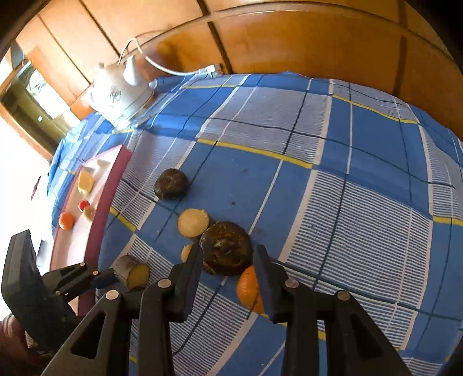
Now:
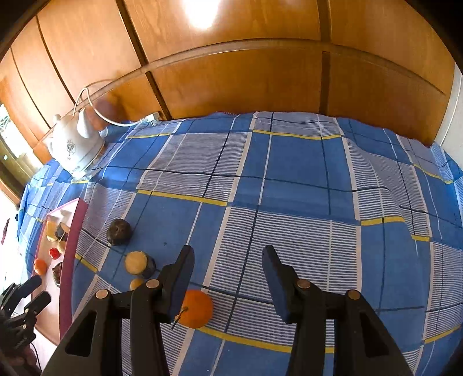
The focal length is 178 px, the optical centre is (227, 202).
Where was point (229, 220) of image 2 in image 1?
[316, 186]
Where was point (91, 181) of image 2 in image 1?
[137, 129]
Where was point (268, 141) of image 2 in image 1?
[349, 109]
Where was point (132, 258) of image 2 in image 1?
[188, 216]
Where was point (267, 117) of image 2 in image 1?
[345, 86]
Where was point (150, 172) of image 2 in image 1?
[214, 121]
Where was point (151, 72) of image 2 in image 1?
[213, 23]
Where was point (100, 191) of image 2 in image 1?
[149, 139]
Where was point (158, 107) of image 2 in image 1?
[219, 59]
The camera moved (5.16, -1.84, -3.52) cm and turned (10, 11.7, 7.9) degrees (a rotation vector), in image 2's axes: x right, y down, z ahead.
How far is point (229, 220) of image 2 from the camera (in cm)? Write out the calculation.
Same point in image 1: (316, 186)
Lens distortion: too large to triangulate
Depth by eye ≈ 22.0 cm
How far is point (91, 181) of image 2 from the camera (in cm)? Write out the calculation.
Same point in image 1: (137, 129)
Lens distortion: too large to triangulate
Depth by eye ≈ 31.8 cm
